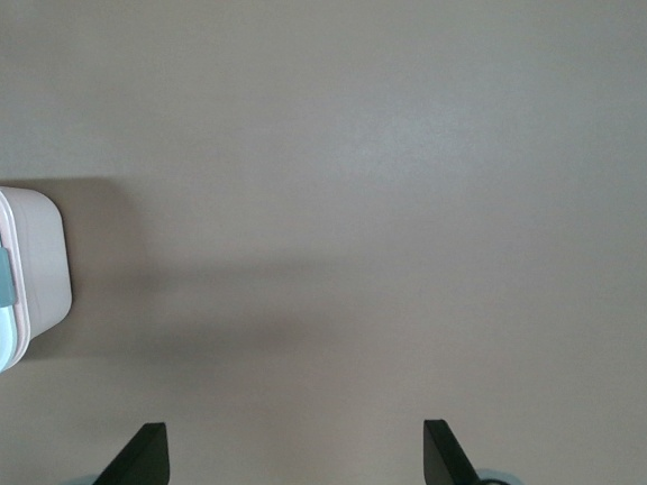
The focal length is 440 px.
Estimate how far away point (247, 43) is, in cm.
56.3
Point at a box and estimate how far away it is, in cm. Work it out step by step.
Position in the image: (30, 258)
Edge pixels: (17, 189), (17, 360)
Apparent size = 360 - 189 = 171 px
Real size ≈ 20.7 cm
Distance = focal length · real size / apparent size = 440 · 20.7 / 171 = 53.3 cm
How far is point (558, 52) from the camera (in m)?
0.552
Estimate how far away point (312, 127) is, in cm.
57.8
